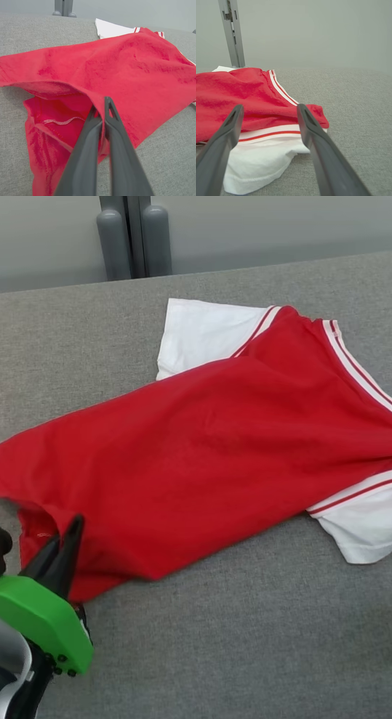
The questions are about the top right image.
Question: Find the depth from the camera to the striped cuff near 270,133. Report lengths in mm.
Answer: Roughly 181 mm from the viewpoint.

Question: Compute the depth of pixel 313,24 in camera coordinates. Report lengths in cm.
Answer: It's roughly 63.3 cm from the lens.

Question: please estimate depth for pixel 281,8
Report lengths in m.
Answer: The camera is 0.572 m from pixel 281,8.

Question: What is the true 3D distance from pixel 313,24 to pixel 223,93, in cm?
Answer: approx 55.9 cm

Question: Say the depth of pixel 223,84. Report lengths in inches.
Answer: The depth is 9.5 in.

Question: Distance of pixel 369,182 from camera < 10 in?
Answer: Yes.

